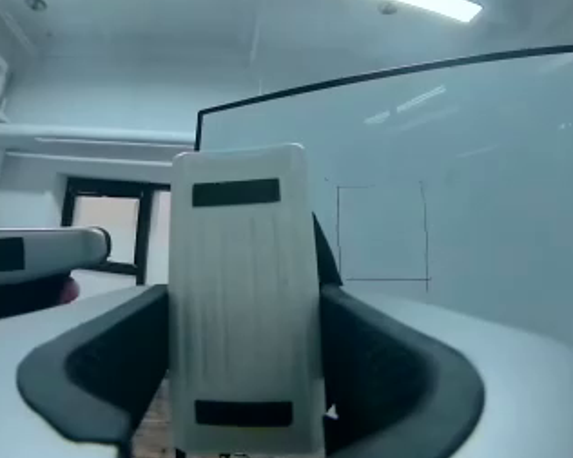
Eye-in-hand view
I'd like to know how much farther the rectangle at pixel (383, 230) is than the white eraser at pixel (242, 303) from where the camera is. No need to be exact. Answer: 53 cm.
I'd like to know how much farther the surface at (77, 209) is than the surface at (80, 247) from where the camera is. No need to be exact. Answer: 219 cm.
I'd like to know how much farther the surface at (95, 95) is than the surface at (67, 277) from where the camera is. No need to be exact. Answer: 183 cm.
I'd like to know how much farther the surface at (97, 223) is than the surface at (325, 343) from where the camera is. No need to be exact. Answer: 230 cm.
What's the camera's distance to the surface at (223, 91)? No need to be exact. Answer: 231 cm.
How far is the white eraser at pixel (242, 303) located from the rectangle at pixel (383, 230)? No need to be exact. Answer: 58 cm.
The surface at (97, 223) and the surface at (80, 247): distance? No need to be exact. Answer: 286 cm.
